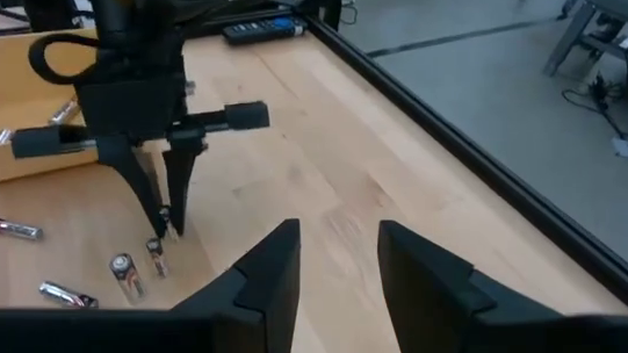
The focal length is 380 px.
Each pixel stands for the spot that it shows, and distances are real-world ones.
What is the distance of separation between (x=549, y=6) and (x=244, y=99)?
381.2 cm

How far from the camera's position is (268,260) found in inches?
3.04

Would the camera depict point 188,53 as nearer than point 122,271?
No

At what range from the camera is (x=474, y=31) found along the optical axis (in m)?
2.728

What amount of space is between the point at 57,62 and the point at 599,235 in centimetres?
189.7

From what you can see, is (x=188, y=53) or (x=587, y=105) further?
(x=587, y=105)

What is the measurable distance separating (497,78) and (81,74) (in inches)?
98.72

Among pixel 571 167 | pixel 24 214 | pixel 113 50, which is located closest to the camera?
pixel 113 50

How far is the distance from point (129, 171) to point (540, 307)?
27.5 centimetres

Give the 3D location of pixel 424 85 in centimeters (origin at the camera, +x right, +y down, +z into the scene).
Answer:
(63.3, -52.5, 215.7)

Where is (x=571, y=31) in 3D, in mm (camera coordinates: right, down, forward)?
(1636, -919, 2371)

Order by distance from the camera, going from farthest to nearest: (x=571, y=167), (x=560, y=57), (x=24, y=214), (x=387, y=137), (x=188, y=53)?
(x=560, y=57) > (x=571, y=167) > (x=188, y=53) > (x=387, y=137) > (x=24, y=214)

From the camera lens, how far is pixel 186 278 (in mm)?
298

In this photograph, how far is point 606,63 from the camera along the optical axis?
99.00 inches

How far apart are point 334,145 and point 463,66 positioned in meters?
2.248

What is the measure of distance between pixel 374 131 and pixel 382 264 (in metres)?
0.366

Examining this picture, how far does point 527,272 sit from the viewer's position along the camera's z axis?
0.341 m

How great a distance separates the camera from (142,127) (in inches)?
10.05

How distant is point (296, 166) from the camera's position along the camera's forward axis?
398 mm

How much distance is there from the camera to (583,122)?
6.896 feet

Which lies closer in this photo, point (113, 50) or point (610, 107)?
point (113, 50)

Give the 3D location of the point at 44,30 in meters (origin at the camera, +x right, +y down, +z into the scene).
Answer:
(-0.338, -0.183, 0.454)

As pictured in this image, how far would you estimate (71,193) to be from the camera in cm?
34.0
